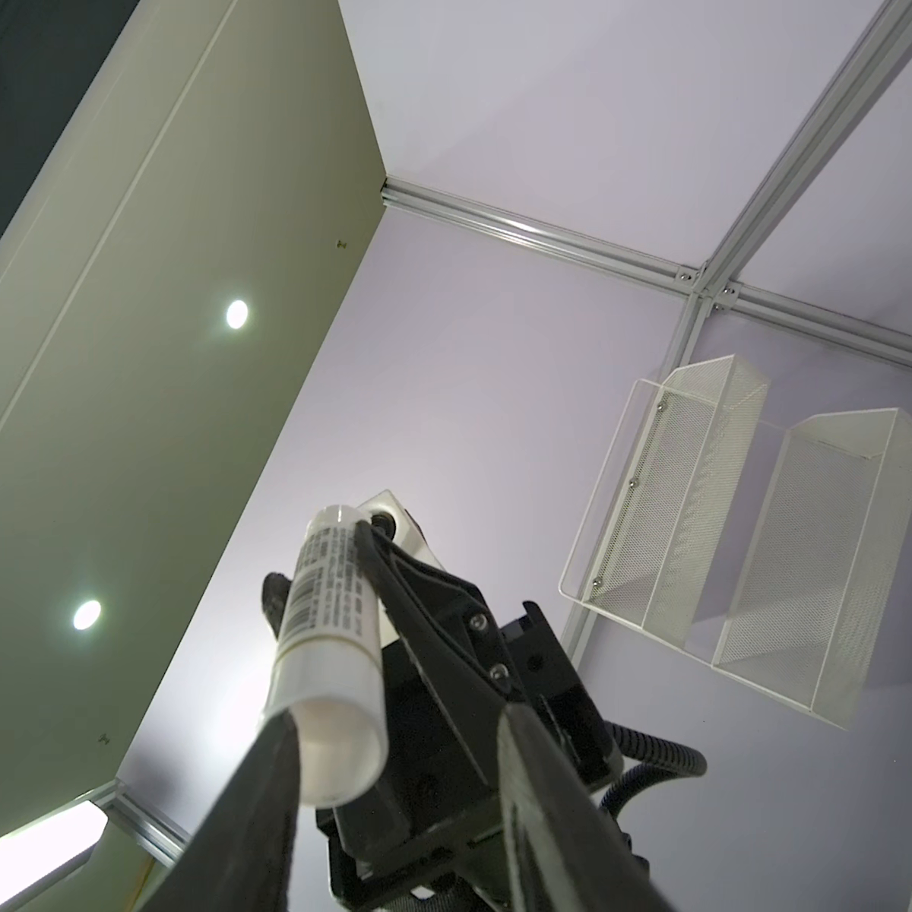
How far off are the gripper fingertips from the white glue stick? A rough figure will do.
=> 0.02m.
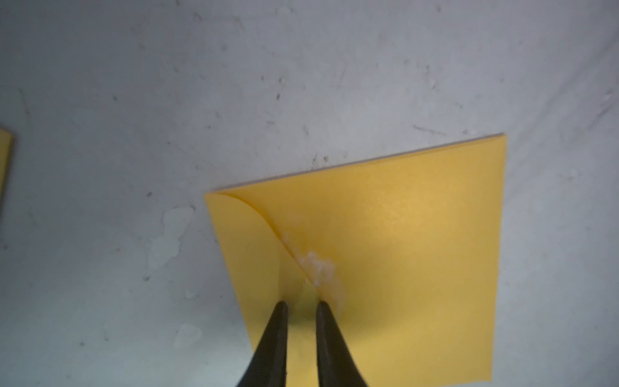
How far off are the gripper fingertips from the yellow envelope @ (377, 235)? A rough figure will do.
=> 0.05m.
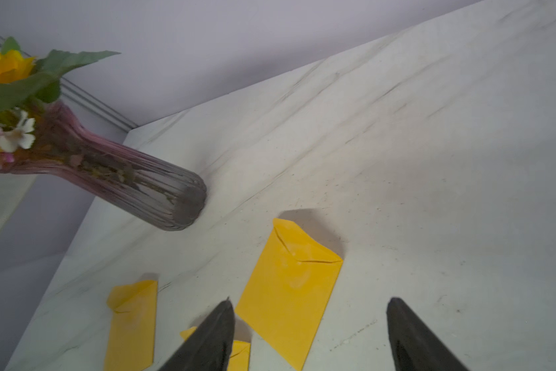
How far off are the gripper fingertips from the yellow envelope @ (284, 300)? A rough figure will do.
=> 0.18m.
